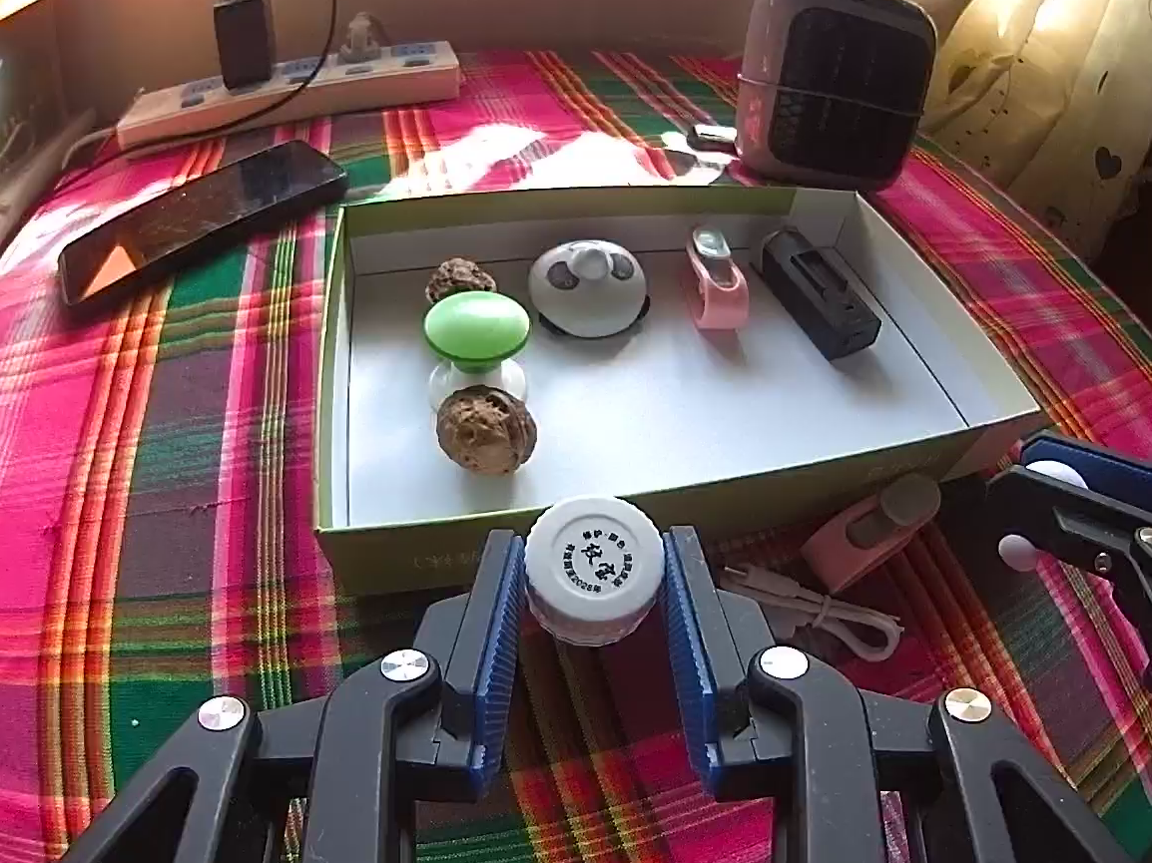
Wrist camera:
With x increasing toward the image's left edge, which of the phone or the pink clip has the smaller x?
the pink clip
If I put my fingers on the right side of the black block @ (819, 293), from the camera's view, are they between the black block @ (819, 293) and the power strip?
no
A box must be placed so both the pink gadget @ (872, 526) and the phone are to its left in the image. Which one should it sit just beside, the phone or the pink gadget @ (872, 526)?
the pink gadget
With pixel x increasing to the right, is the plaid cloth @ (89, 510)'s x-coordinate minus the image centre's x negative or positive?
negative
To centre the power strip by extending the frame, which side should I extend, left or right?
left
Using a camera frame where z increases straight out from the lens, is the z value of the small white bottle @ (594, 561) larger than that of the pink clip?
no
